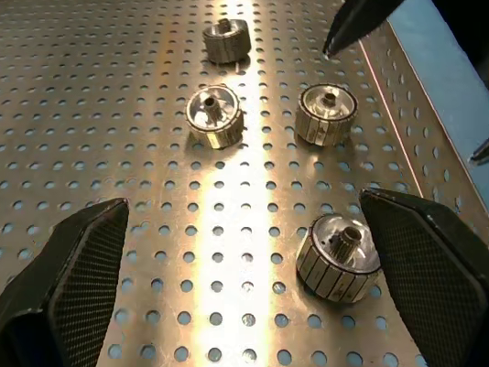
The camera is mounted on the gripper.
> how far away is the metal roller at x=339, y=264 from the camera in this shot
Approx. 5.8 in
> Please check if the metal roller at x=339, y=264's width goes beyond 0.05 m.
Nope
